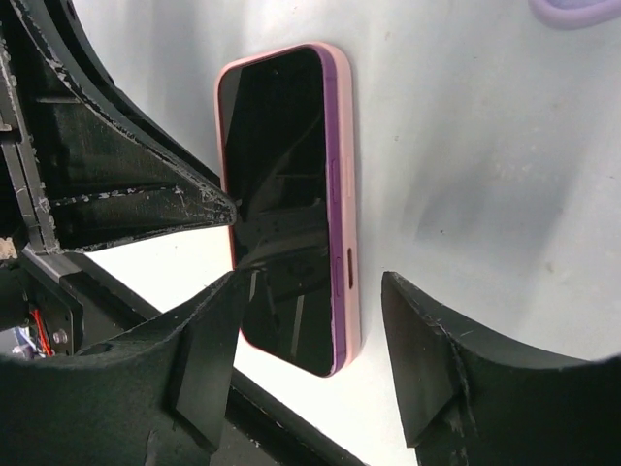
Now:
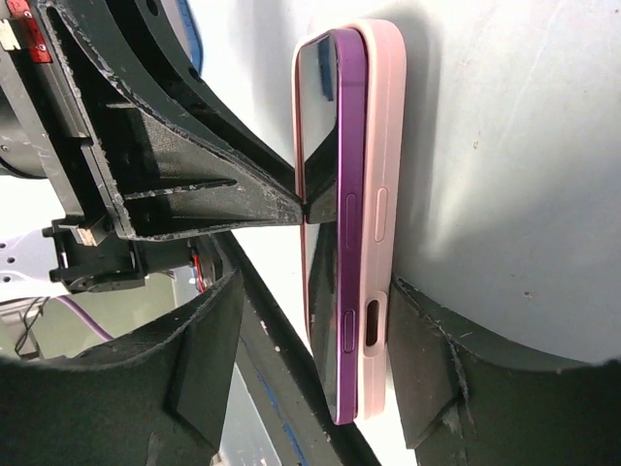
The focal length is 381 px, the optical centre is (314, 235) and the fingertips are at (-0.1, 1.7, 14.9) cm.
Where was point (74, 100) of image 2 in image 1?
[5, 88]
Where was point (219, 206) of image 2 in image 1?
[154, 211]
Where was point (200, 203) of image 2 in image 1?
[132, 210]
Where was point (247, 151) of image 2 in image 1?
[180, 156]
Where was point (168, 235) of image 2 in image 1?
[100, 244]
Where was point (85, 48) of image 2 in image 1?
[34, 34]
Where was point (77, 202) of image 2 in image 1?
out of view
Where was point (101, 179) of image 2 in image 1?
[23, 182]
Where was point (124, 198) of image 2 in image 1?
[52, 204]
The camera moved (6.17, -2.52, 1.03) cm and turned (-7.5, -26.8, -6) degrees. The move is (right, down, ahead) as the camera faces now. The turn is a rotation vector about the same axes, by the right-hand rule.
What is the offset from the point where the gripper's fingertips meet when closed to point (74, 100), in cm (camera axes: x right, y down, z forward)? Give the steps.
Same point in image 1: (5, 88)
Lens distortion: small
With the camera's turn undone = (5, 88) rotated by (7.5, 26.8, 6) degrees = (238, 46)
Shift in x = 238 − 74 = 164 px
Pixels from centre = 238 − 314 = -76 px
Depth = (focal length × move right − pixels from centre × move ahead) / shift = (381 × 6.17 − (-76) × 1.03) / 164 = (2350.77 − (-78.28)) / 164 = 2429.05 / 164 = 14.8 cm
Right of the camera ≈ -9.5 cm
Down from the camera ≈ -5.3 cm
Offset = (right, down, depth) − fingertips = (-9.5, -5.3, 14.8) − (-0.1, 1.7, 14.9) = (-9.4, -7.0, -0.1) cm
Between the fingers? no
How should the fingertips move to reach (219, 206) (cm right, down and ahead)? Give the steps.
Same point in image 1: (154, 211)
Lens distortion: small
With the camera's turn undone = (154, 211) rotated by (7.5, 26.8, 6) degrees = (345, 157)
Shift in x = 345 − 219 = 126 px
Pixels from centre = 345 − 314 = 31 px
Depth = (focal length × move right − pixels from centre × move ahead) / shift = (381 × 6.17 − 31 × 1.03) / 126 = (2350.77 − 31.93) / 126 = 2318.84 / 126 = 18.4 cm
Right of the camera = (x − centre x) × depth / focal length = (219 − 314) × 18.4 / 381 = -4.6 cm
Down from the camera = (y − centre y) × depth / focal length = (206 − 235) × 18.4 / 381 = -1.4 cm
Offset = (right, down, depth) − fingertips = (-4.6, -1.4, 18.4) − (-0.1, 1.7, 14.9) = (-4.5, -3.1, 3.5) cm
Between the fingers? no
